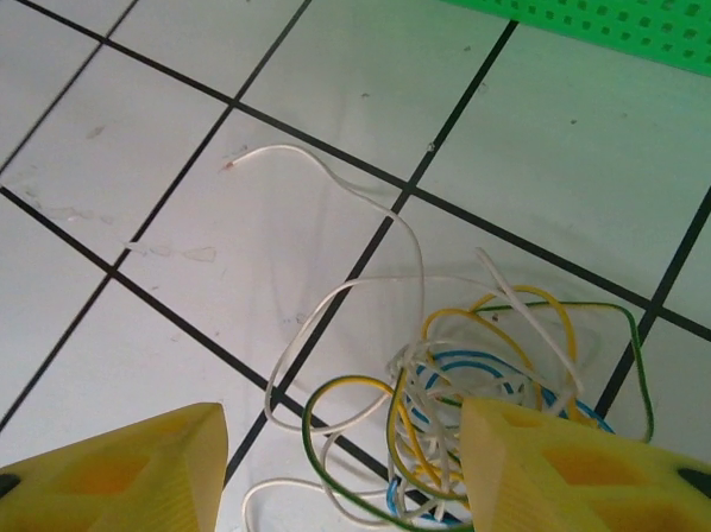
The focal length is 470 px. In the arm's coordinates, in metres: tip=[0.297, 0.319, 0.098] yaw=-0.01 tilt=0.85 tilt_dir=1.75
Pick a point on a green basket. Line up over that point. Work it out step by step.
Green basket: pixel (637, 8)
Spot straight below the gripper: (383, 427)
Error right in the image ≈ 0.099 m
Error up in the image ≈ 0.133 m
Image right, in the arm's axes = (cos(yaw), sin(yaw)) = (cos(-0.01), sin(-0.01)) = (1.000, -0.010)
Image up, in the arm's axes = (-sin(yaw), cos(yaw)) = (0.010, 1.000)
Move = error right × image right + error up × image up = 0.099 × (1.000, -0.010) + 0.133 × (0.010, 1.000) = (0.100, 0.132) m
New position = tip + move = (0.297, 0.319) + (0.100, 0.132) = (0.397, 0.451) m
Length of the move = √(0.100² + 0.132²) = 0.166 m
Lined up already (within 0.02 m)? 0.166 ≥ 0.02, so no
